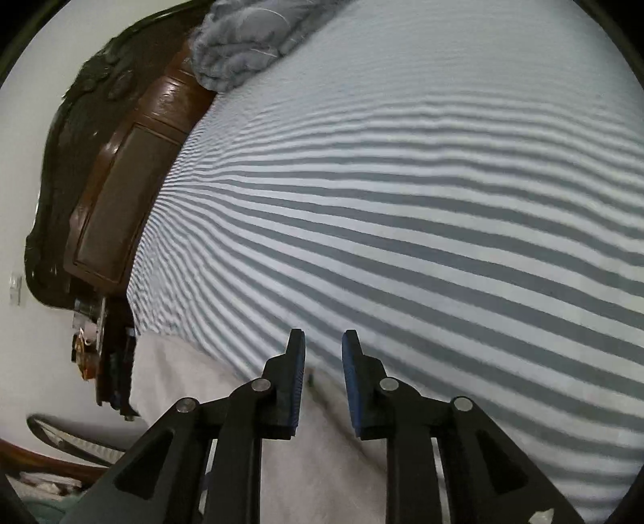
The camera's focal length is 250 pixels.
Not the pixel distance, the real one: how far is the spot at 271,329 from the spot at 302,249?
6.6 centimeters
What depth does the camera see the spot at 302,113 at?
27.7 centimeters
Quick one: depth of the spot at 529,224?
9.4 centimeters
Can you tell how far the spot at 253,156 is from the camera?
31.5 centimeters
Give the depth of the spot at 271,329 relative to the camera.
18.7 centimeters
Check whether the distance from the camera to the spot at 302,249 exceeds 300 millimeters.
no
